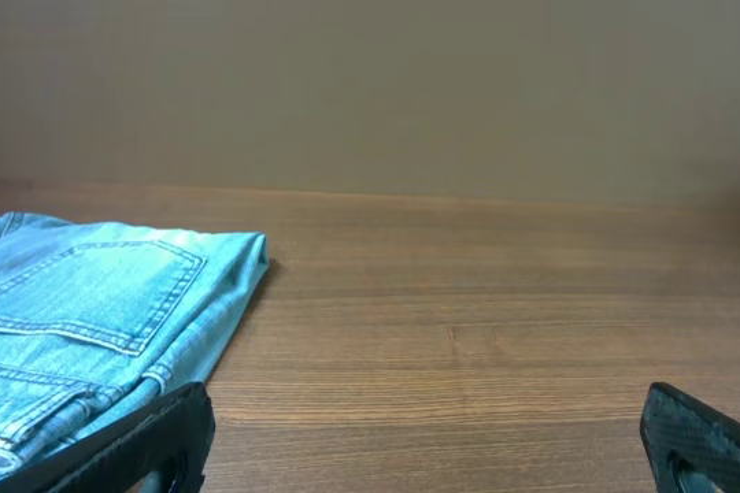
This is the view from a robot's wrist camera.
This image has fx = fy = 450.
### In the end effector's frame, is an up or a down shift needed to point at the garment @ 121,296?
Down.

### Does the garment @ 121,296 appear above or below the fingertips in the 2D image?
Above.

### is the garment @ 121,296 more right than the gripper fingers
no

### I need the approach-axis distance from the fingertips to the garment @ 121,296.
Approx. 0.208 m.

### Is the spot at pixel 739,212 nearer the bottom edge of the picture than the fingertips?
No.

